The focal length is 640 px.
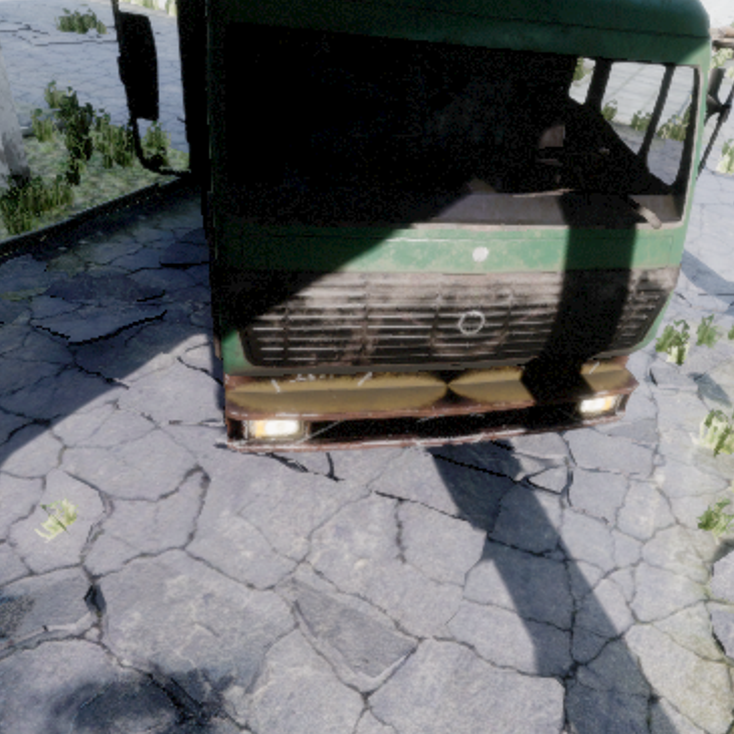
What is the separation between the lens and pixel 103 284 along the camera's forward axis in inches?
291

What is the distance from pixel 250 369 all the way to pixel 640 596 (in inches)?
130

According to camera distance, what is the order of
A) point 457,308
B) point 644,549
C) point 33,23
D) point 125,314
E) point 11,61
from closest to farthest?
point 457,308
point 644,549
point 125,314
point 11,61
point 33,23

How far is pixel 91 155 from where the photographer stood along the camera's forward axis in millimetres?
10472

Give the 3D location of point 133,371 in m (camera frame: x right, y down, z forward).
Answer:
(-2.17, 0.05, 6.23)

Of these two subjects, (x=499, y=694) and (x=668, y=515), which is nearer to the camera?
(x=499, y=694)

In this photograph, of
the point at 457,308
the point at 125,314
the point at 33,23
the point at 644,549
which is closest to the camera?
the point at 457,308

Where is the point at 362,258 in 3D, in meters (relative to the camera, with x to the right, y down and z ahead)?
(-0.01, -0.59, 3.56)

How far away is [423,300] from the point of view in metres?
3.71

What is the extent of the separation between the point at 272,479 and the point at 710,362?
5.22 metres

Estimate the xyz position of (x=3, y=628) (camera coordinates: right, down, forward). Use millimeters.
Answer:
(-2221, 1612, 4100)

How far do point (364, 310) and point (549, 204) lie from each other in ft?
4.19

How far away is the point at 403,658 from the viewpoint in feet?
13.5

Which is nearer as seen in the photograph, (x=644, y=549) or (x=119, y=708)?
(x=119, y=708)

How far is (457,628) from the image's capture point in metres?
4.34

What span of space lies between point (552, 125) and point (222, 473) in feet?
12.3

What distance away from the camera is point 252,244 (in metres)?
3.44

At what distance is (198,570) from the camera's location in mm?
4580

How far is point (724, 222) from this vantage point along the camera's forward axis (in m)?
11.0

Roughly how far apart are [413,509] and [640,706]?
6.70 feet

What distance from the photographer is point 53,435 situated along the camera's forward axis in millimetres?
5526

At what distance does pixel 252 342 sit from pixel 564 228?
1.94 meters

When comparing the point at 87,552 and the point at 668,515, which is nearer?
the point at 87,552
